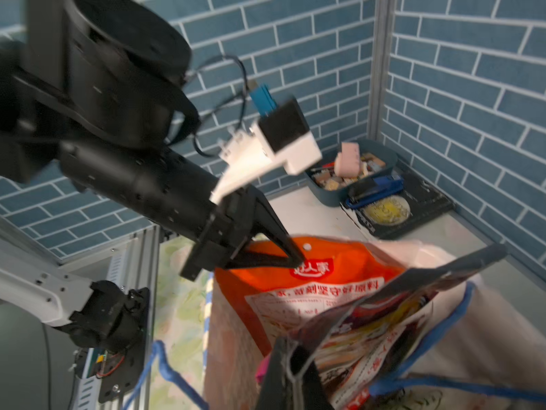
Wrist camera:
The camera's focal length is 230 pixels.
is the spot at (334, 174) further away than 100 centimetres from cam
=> No.
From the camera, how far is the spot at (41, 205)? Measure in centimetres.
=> ~58.4 centimetres.
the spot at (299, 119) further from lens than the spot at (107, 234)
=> No.
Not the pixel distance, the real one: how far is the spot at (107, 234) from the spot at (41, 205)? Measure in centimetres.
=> ~14.9 centimetres.
